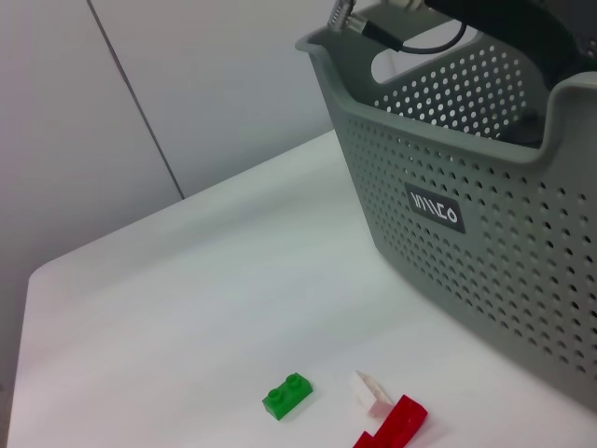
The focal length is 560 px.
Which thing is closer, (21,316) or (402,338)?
(402,338)

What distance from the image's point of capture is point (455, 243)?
1.102ft

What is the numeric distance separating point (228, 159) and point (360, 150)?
0.444 m

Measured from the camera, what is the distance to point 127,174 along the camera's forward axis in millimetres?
785

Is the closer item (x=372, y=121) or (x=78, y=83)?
(x=372, y=121)

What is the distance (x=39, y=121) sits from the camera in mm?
722

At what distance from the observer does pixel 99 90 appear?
732 millimetres

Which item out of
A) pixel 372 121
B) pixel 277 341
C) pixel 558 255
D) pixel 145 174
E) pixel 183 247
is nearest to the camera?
pixel 558 255

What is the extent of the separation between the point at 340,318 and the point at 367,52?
0.220 m

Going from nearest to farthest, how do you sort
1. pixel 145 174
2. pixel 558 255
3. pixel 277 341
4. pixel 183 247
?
pixel 558 255
pixel 277 341
pixel 183 247
pixel 145 174

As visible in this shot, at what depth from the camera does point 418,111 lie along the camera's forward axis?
509 millimetres

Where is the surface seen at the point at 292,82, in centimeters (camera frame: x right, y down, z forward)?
(-1.7, -21.0, 81.8)

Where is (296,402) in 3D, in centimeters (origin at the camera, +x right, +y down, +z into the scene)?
(-0.5, 11.6, 37.6)

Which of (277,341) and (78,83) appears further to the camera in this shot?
(78,83)

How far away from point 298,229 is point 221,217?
13.5 cm

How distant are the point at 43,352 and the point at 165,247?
0.175 metres

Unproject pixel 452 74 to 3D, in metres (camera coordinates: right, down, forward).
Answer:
(0.133, -0.137, 0.509)

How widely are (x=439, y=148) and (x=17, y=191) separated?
63.5 cm

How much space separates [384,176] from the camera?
391mm

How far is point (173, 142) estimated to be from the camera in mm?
791

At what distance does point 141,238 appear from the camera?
0.717 metres

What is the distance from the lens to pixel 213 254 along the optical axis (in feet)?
2.009

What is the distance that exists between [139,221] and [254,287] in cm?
31.5
